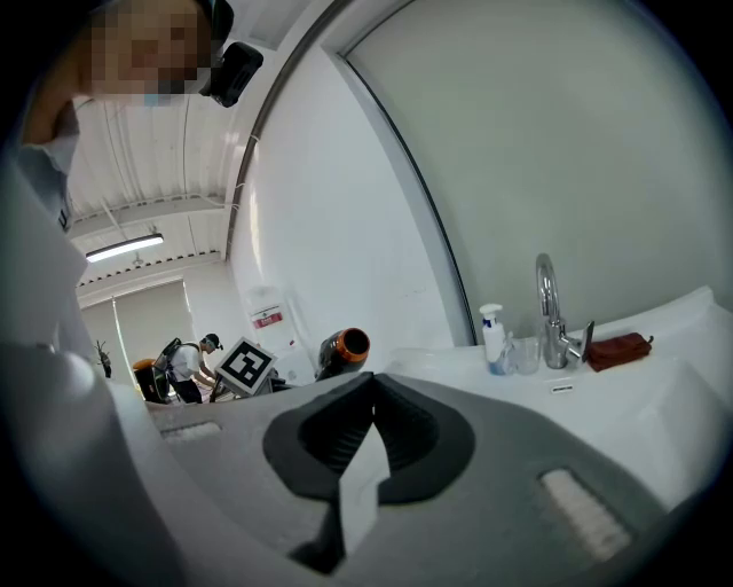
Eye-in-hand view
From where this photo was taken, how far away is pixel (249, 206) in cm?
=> 155.3 cm or so.
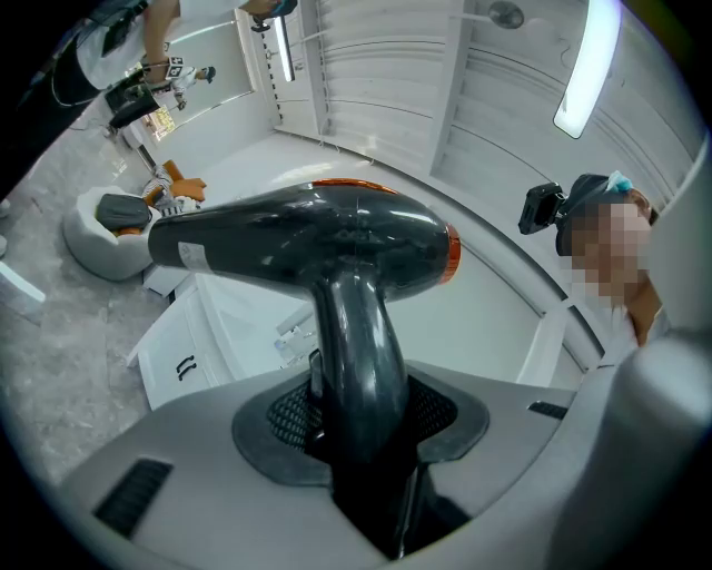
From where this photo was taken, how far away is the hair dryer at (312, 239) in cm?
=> 9.0 cm or so.
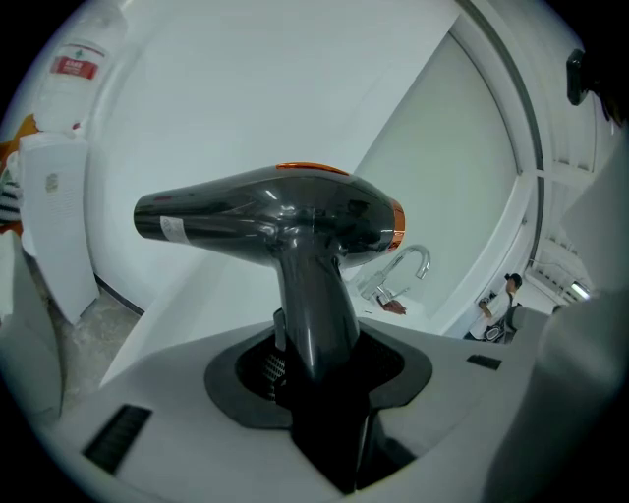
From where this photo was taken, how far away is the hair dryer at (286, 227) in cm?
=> 9.4 cm or so.
